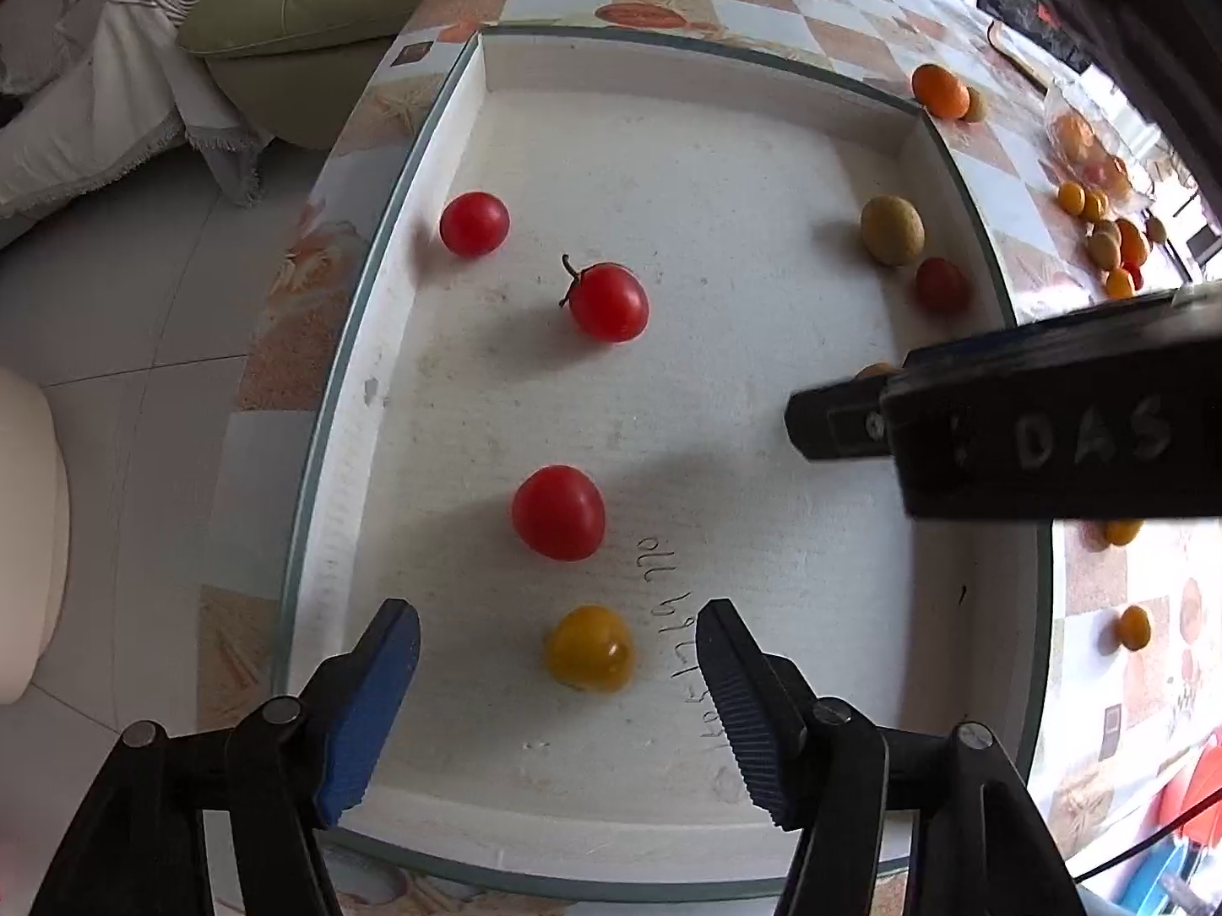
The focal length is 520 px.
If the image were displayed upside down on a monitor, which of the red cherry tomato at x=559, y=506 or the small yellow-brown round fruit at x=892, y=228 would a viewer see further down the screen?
the small yellow-brown round fruit
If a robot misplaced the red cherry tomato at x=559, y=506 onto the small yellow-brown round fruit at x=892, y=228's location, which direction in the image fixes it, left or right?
left
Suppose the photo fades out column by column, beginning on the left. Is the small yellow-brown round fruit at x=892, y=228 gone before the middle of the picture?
no
